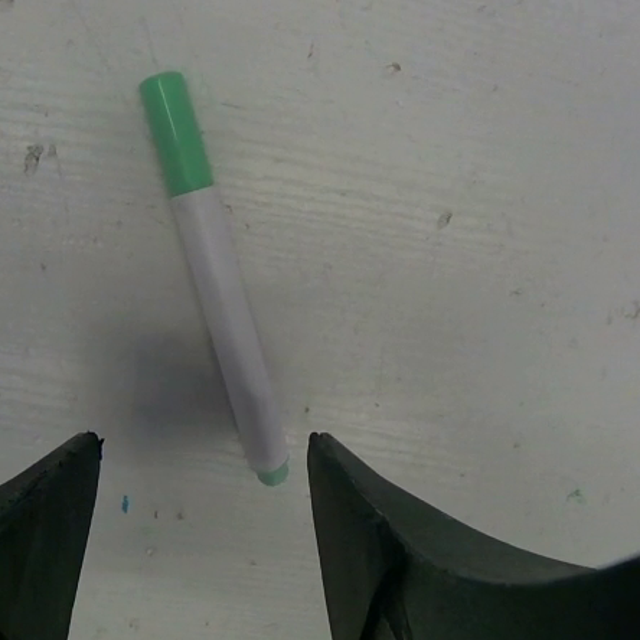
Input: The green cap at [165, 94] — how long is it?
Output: My estimate is 31 mm.
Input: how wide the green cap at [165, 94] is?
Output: The green cap at [165, 94]: about 12 mm.
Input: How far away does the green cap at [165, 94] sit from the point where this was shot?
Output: Depth: 147 mm.
